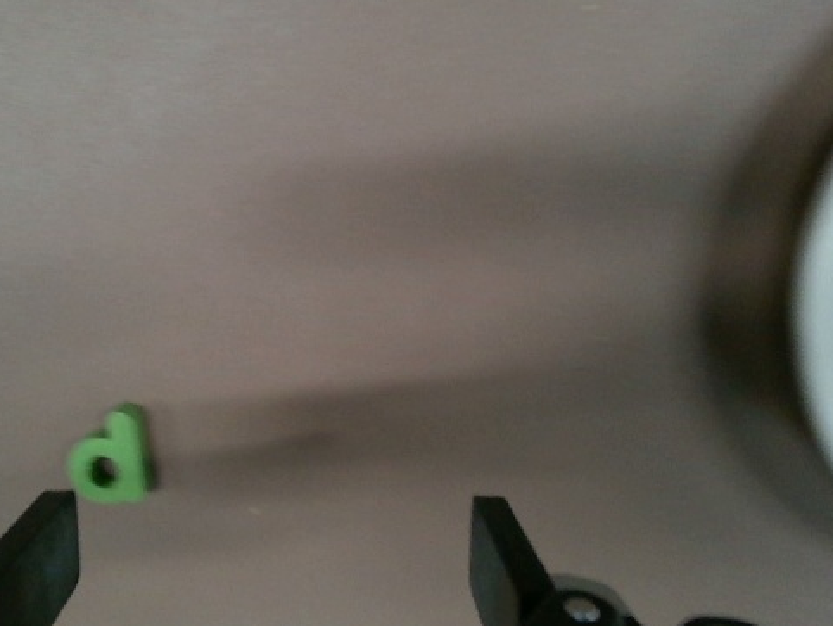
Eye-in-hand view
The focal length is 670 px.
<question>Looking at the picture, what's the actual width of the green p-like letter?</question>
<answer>About 26 mm</answer>
